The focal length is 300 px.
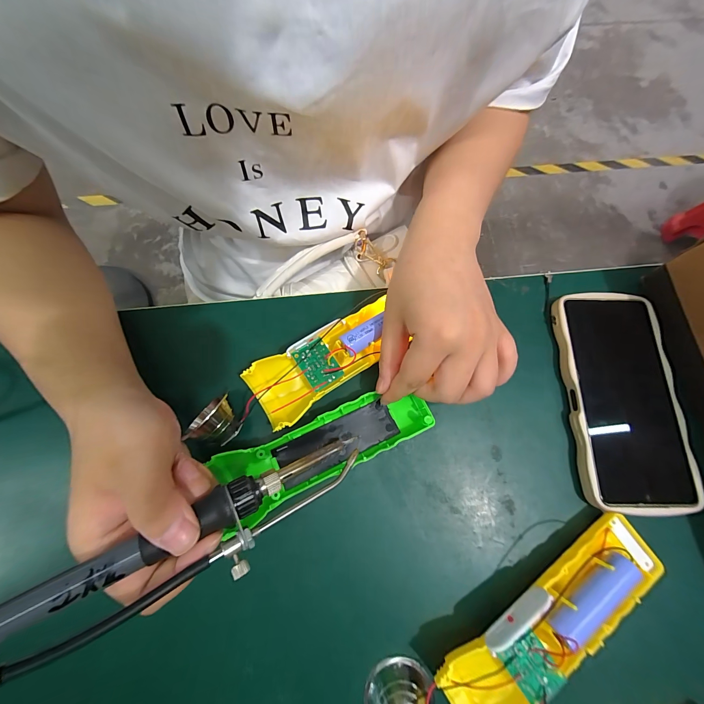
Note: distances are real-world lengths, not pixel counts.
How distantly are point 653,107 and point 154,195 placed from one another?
2.080 m

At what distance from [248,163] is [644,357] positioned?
13.88 inches

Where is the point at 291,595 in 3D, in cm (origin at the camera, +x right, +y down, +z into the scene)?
(-4.1, 16.6, 20.7)

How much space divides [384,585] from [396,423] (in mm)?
110

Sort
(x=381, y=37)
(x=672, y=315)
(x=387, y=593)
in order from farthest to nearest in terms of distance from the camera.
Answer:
(x=672, y=315), (x=387, y=593), (x=381, y=37)

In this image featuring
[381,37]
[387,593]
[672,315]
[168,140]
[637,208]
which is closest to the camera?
[381,37]

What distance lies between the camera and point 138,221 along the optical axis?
44.02 inches

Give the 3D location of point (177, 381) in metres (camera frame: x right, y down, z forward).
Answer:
(-0.141, 0.024, 0.245)

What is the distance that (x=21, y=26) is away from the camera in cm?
13.1

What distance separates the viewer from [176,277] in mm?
1078

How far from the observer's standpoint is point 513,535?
22.2 cm

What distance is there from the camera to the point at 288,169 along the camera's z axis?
22.0cm

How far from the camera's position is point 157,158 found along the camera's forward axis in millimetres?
186

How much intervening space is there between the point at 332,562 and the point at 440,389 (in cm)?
14.5

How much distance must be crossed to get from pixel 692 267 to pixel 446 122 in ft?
0.718

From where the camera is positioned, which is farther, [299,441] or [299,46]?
[299,441]

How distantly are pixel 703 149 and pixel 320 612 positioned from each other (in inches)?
84.79

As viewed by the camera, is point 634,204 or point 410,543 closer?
point 410,543

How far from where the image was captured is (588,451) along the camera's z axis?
0.225 m

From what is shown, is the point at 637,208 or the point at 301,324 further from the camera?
the point at 637,208

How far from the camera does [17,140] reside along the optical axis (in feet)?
0.605

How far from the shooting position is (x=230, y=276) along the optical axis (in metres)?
0.341

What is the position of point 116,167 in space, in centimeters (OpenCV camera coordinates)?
(-15.2, -11.9, 19.5)
